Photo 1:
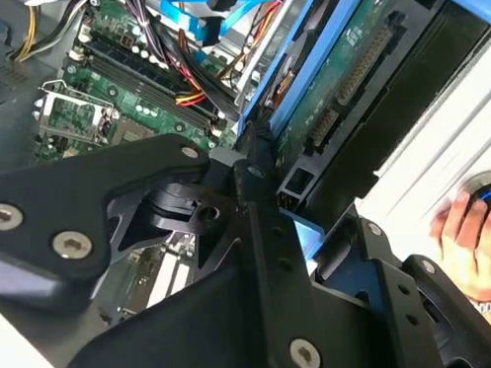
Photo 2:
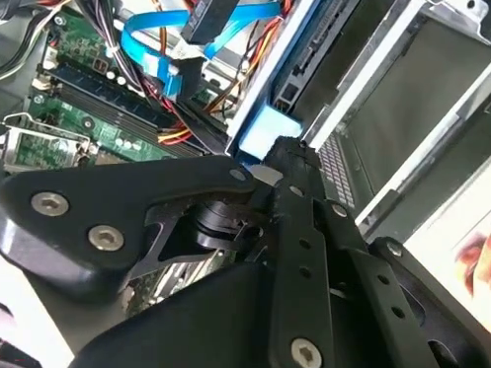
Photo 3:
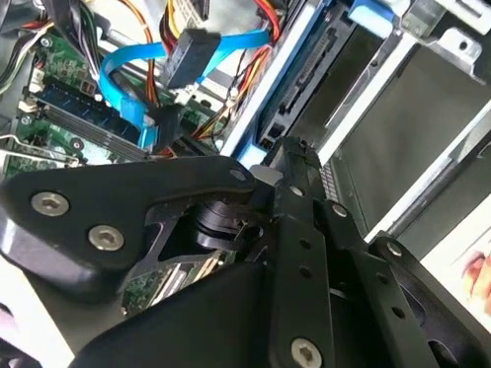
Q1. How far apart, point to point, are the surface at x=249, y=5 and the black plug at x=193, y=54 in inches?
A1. 7.1 in.

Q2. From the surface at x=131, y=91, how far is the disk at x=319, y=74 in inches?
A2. 5.6 in.

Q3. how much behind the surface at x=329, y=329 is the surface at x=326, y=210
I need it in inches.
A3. 2.0 in.

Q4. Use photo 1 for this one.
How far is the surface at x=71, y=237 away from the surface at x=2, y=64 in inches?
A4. 14.8 in.

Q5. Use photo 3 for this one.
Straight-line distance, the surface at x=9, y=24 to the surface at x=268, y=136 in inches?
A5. 7.2 in.

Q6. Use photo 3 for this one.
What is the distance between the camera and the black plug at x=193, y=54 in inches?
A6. 5.3 in.

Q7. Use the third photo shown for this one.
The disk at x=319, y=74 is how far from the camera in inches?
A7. 6.4 in.

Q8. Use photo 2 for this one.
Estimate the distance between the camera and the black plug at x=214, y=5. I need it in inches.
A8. 5.5 in.

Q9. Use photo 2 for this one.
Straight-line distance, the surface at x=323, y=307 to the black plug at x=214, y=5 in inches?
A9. 4.4 in.

